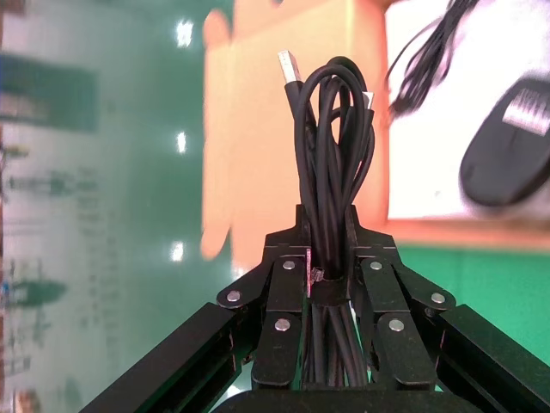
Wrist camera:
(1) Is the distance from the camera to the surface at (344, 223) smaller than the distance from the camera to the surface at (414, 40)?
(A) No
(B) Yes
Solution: B
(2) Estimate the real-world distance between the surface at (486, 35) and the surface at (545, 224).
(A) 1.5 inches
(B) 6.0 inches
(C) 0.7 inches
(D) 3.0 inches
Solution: B
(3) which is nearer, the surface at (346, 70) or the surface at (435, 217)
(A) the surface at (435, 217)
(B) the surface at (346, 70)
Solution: B
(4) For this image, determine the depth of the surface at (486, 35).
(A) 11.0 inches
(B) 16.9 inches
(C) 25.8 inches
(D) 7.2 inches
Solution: A
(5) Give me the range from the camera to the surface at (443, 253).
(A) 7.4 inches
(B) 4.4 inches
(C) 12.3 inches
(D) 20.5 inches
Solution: C
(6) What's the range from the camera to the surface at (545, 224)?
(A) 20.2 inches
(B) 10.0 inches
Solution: B
